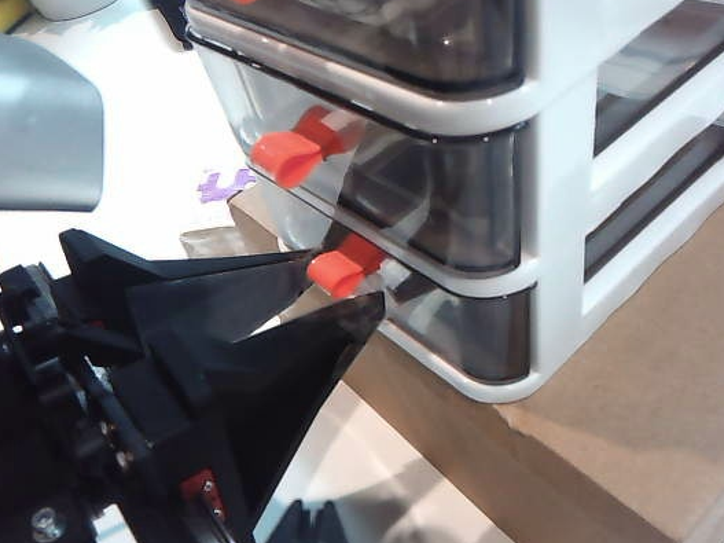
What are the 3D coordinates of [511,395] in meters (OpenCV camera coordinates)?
(0.046, 0.038, 0.191)

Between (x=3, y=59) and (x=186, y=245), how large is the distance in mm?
300

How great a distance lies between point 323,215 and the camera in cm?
20.5

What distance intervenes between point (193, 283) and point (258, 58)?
7.3 cm

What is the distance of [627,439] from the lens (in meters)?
0.177

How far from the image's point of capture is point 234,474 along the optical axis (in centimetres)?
15.2

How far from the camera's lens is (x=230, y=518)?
0.494ft

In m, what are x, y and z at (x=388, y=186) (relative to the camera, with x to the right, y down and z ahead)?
(0.007, -0.022, 0.162)

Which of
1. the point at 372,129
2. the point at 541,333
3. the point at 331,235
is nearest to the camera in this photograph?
the point at 372,129

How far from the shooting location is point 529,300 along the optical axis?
0.540ft

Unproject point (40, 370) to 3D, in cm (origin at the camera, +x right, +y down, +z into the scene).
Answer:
(-7.4, 2.3, 14.6)

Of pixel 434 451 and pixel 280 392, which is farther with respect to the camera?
pixel 434 451

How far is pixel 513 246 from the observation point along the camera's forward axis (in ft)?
0.498

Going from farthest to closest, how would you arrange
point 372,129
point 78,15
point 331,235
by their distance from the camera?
point 78,15 → point 331,235 → point 372,129

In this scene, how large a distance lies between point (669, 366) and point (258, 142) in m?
0.141

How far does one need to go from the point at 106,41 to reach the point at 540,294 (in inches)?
28.25

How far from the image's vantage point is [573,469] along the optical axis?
6.95 inches

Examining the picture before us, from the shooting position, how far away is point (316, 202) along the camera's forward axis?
204mm

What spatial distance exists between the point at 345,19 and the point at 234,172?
1.010ft

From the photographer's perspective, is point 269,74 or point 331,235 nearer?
point 269,74

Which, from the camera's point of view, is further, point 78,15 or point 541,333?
point 78,15

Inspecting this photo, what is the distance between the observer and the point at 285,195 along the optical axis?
0.732 ft

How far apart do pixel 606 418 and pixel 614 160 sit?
0.075 m
